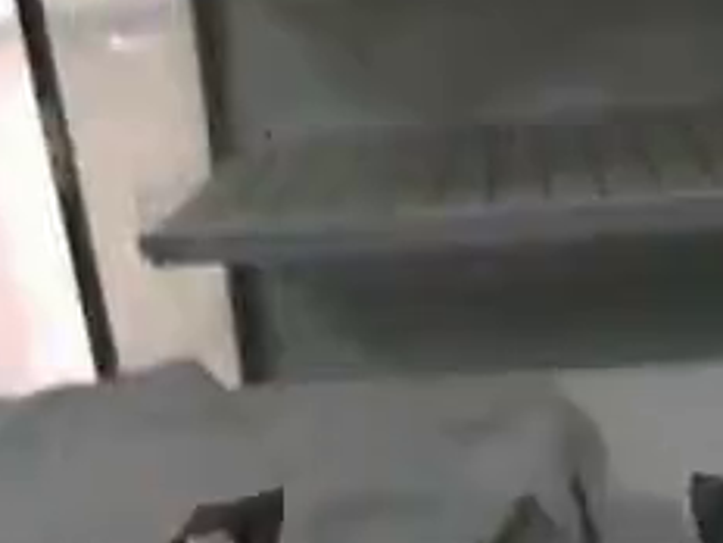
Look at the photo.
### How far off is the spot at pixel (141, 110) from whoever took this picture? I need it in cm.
167.5cm or so.

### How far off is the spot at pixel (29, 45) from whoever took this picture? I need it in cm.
94.3cm or so.

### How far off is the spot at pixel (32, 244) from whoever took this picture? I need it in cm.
180.5cm or so.

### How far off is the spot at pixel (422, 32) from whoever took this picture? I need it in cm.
134.9cm or so.

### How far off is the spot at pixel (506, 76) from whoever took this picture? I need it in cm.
134.9cm or so.

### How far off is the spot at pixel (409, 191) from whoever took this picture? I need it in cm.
111.3cm or so.

